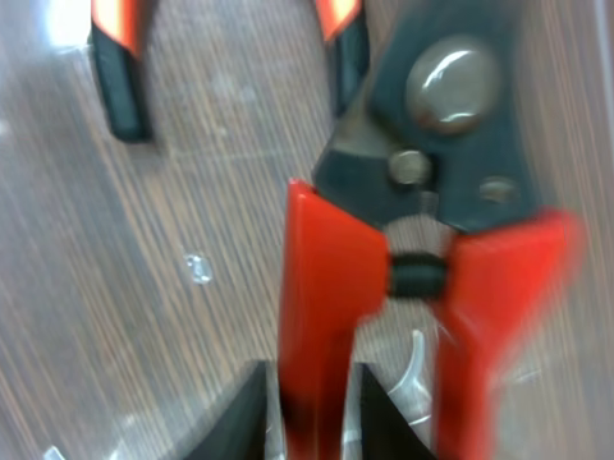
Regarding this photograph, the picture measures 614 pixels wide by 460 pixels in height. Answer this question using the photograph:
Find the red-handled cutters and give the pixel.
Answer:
(335, 281)

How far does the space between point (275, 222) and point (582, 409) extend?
162 millimetres

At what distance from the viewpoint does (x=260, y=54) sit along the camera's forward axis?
0.140 metres

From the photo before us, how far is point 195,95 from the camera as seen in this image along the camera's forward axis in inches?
5.46

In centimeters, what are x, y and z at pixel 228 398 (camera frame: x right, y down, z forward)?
(-3.0, 6.4, 15.7)

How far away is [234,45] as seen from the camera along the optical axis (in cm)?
13.8

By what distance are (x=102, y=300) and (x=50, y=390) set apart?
1.49 inches

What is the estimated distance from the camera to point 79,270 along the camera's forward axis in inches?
5.59

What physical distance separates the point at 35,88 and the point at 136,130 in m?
0.037

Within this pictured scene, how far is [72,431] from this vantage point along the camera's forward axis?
0.494 feet

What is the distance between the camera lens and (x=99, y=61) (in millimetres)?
122

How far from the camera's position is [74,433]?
0.495 feet

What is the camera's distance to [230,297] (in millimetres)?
151

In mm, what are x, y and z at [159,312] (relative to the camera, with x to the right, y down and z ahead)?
(-53, 29, 148)

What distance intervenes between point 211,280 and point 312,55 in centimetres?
8.6

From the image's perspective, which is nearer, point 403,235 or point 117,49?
point 117,49

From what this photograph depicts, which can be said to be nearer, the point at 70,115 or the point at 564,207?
the point at 70,115
